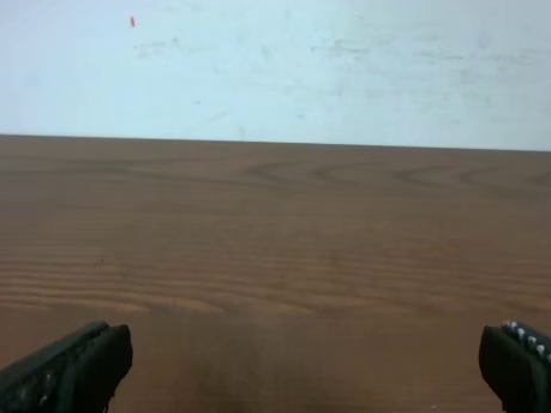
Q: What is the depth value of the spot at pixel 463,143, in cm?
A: 60.5 centimetres
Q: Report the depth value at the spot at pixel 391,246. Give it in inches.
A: 15.5 inches
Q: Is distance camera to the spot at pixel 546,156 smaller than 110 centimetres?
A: yes
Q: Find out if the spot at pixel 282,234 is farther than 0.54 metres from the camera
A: no
